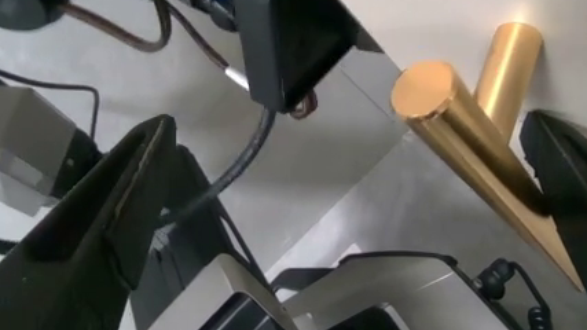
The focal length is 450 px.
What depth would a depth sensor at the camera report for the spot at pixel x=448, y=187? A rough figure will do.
~84 centimetres
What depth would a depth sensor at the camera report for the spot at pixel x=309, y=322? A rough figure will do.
~65 centimetres
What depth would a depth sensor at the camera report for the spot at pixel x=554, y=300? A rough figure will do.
~66 centimetres
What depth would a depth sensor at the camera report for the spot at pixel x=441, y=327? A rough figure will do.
~56 centimetres
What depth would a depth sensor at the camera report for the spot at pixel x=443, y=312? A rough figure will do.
~57 centimetres
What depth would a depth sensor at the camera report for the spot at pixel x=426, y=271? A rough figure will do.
~60 centimetres
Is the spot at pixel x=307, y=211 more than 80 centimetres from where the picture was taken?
Yes
